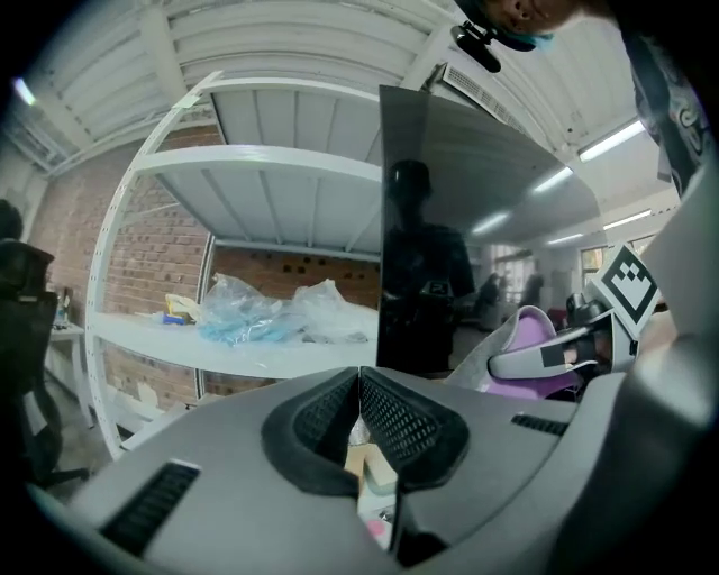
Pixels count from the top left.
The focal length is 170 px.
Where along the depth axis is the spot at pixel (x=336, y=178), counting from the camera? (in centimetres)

38.0 cm

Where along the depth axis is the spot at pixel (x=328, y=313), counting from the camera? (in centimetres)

45.0 cm

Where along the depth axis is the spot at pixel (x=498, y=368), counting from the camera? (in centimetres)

14.3 cm

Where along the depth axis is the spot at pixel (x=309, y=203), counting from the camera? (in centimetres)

54.9 cm

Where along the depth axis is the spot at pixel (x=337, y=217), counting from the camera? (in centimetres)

64.6 cm

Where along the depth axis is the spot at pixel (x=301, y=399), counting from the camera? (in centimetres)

6.6 cm

